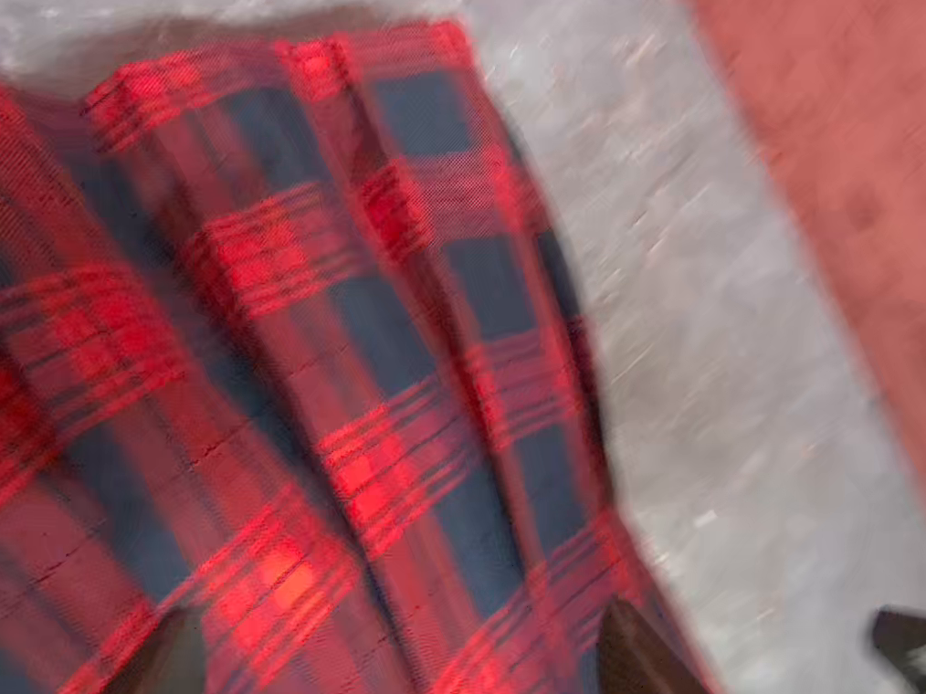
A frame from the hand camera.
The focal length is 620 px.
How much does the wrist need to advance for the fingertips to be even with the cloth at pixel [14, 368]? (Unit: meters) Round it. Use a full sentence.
The forward offset of the cloth at pixel [14, 368] from the gripper's fingertips along the gripper's axis is 0.07 meters.

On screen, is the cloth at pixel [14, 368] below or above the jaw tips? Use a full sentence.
The cloth at pixel [14, 368] appears above the jaw tips in the image.

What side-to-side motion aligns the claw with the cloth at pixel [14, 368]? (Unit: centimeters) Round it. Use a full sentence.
The arm's lateral step to align the jaws with the cloth at pixel [14, 368] is 10 centimeters to the left.

